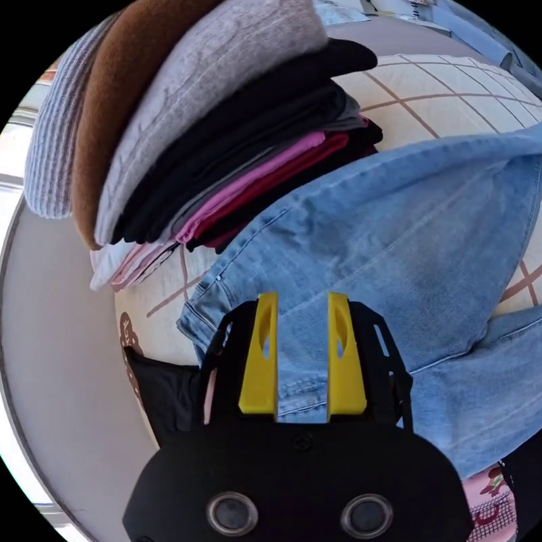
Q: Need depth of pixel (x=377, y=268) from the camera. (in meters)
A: About 0.252 meters
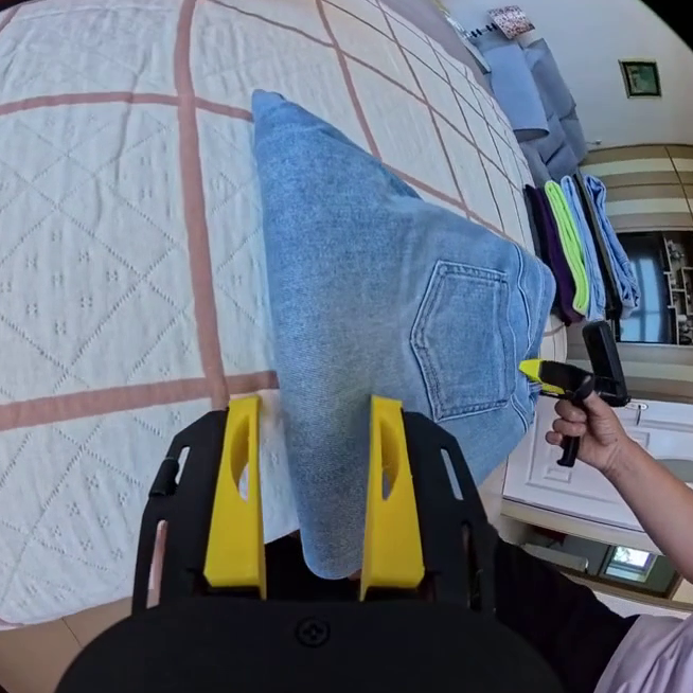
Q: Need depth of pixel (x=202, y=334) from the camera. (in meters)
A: About 0.166 meters
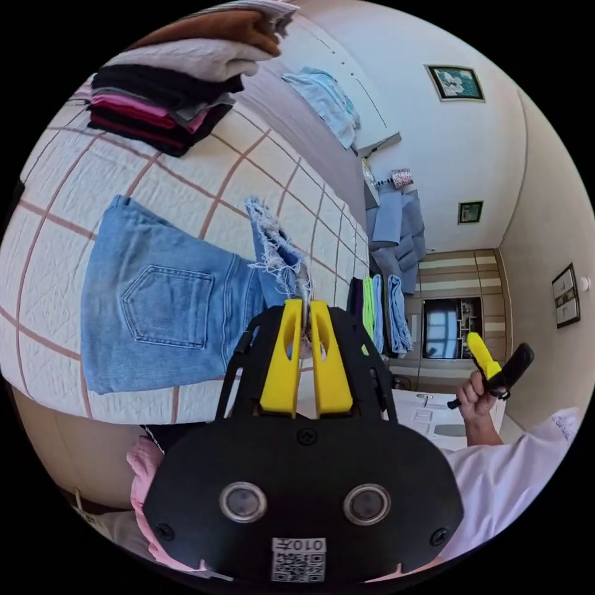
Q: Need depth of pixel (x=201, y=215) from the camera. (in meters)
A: About 0.358 meters
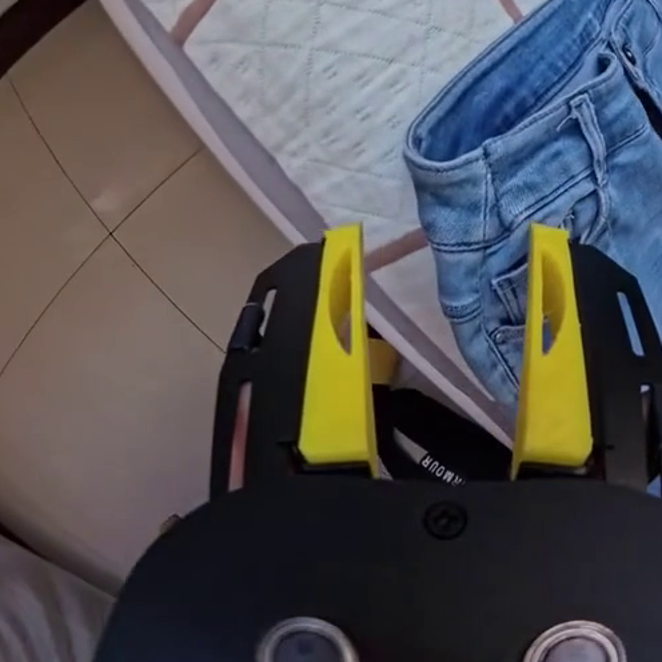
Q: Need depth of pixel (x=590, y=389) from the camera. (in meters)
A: About 0.066 meters
